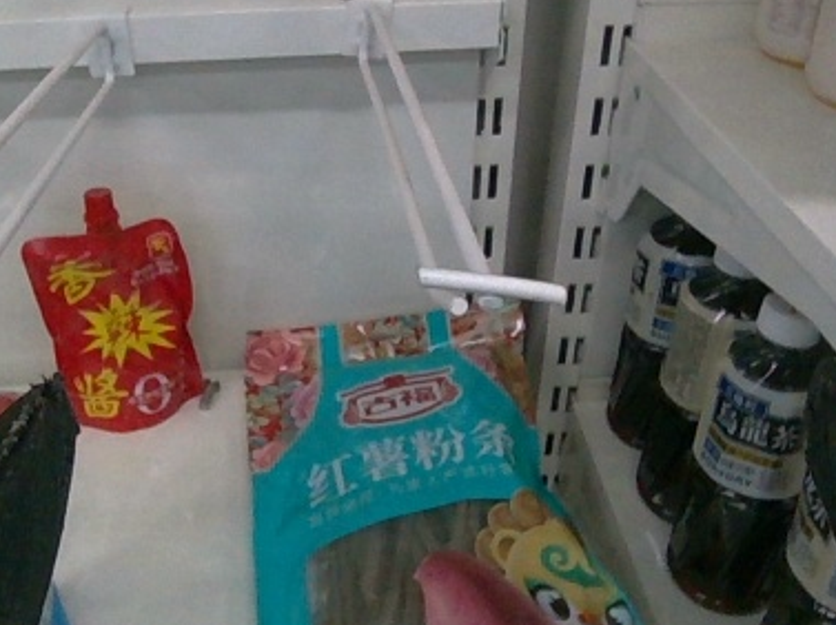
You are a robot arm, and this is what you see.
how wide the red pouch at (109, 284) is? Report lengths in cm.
9 centimetres
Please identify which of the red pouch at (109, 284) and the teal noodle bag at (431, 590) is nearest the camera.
the teal noodle bag
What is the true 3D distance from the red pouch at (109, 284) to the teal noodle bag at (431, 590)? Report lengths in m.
0.26 metres
